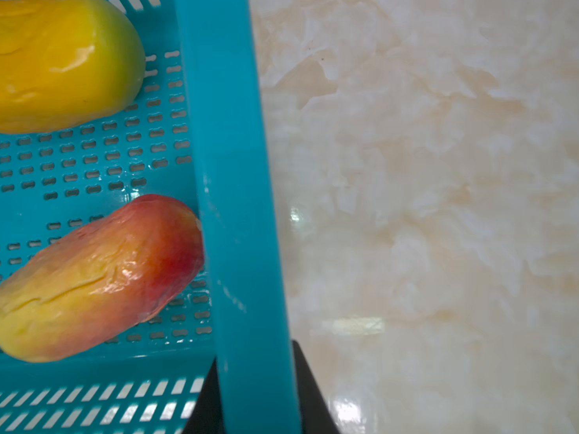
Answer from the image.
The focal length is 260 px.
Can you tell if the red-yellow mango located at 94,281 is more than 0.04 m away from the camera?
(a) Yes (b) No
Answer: (a) Yes
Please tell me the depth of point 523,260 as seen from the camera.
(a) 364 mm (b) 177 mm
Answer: (b) 177 mm
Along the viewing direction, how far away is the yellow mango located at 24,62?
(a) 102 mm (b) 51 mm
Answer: (a) 102 mm
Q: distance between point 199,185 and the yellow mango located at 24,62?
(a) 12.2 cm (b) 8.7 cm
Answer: (a) 12.2 cm
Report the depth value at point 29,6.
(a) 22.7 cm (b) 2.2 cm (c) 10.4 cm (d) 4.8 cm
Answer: (c) 10.4 cm
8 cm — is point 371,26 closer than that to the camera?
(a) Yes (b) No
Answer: (b) No
